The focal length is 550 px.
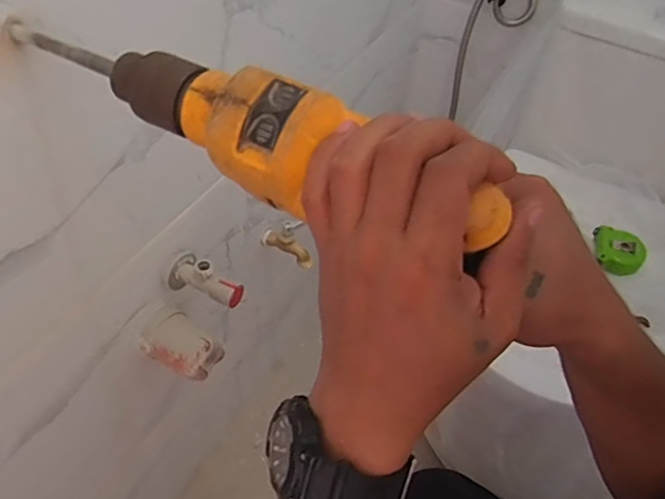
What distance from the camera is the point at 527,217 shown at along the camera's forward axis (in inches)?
9.81

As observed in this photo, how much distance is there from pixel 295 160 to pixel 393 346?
0.097 meters

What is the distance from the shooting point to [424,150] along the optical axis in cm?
22.7

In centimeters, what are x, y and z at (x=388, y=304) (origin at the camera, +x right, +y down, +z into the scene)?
(2.3, 2.3, 22.9)

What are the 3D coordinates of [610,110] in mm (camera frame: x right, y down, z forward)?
(435, -218, 849)

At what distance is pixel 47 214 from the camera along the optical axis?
44.1cm

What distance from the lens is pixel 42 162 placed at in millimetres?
418

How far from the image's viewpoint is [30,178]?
0.415 metres

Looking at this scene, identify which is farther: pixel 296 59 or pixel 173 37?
pixel 296 59

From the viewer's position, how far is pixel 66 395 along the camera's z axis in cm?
54.8

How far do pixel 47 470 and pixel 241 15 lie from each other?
0.690m

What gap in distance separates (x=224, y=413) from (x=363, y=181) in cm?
82.0

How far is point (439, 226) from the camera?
8.57 inches

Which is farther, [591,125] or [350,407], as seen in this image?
[591,125]

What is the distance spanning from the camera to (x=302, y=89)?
272 millimetres

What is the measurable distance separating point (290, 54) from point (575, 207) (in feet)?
1.769

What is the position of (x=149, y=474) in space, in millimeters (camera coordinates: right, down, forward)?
(-290, 358, 894)

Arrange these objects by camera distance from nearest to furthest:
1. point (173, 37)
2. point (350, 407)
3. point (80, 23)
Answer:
point (350, 407) → point (80, 23) → point (173, 37)

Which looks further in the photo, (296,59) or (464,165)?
(296,59)

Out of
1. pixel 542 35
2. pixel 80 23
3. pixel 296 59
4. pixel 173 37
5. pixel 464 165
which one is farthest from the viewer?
pixel 542 35

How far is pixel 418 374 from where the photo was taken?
0.236 metres

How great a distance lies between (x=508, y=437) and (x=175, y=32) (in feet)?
1.954

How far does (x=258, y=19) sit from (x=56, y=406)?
43.5 centimetres
